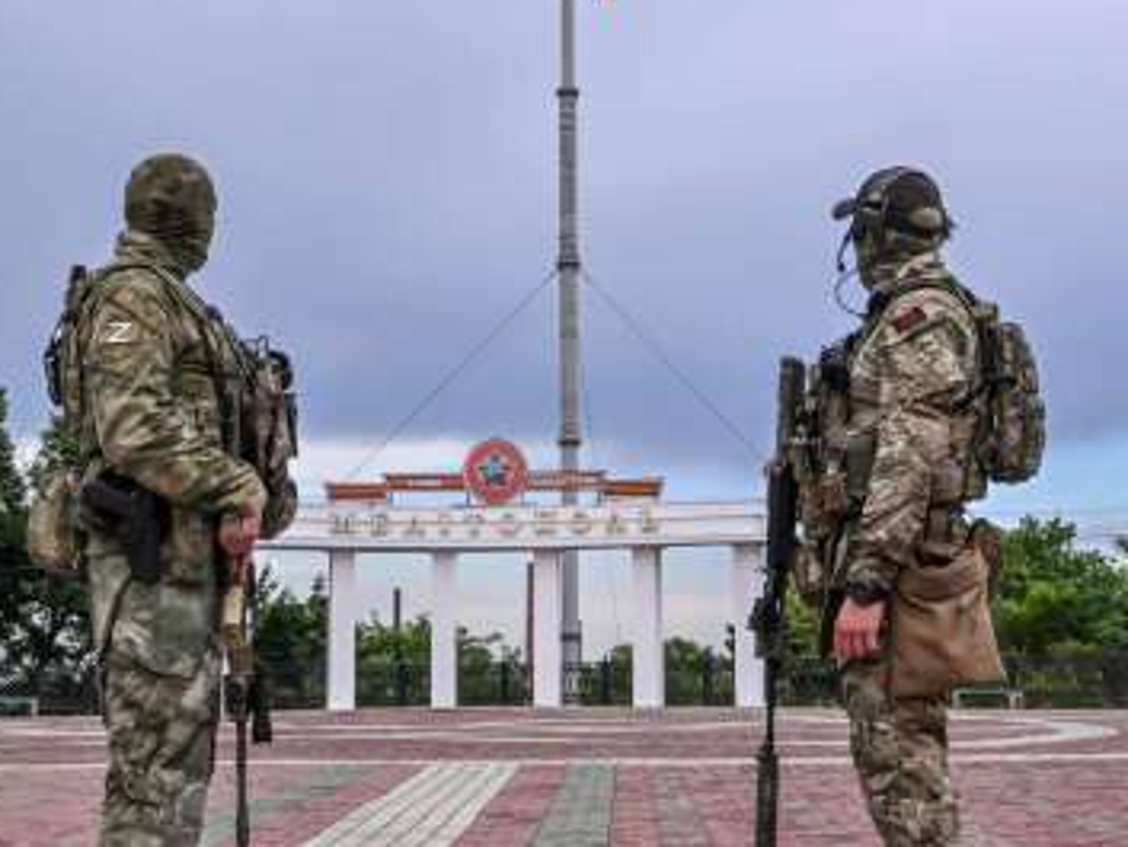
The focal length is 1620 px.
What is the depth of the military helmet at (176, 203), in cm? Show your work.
Edge pixels: (182, 152), (182, 265)
Actual span ≈ 31.8 cm
Span in the image = 265 - 152 = 113 px
Distance from the camera = focal length · actual span / span in the image = 1620 · 31.8 / 113 = 455.9 cm
